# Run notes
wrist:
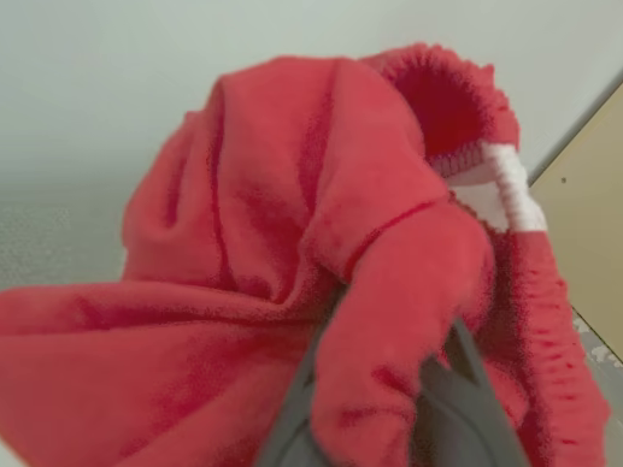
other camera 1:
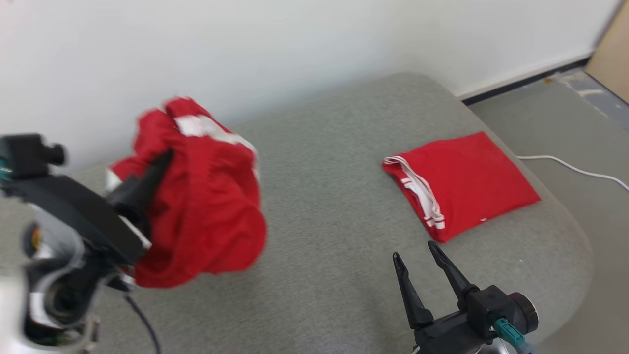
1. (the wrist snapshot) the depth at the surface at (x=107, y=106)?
22.4 inches, roughly.
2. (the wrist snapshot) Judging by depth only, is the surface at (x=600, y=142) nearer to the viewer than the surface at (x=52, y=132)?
No
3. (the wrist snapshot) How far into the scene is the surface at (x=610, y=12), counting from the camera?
The depth is 40.2 inches.
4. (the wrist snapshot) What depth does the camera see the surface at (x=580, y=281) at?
It's roughly 51.7 inches from the lens.
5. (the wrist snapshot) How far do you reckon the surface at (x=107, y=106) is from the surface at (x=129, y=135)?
roughly 1.7 inches
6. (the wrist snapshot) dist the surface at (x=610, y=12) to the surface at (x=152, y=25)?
I'd say 33.8 inches.
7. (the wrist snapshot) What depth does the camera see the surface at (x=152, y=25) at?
Somewhere near 21.3 inches.
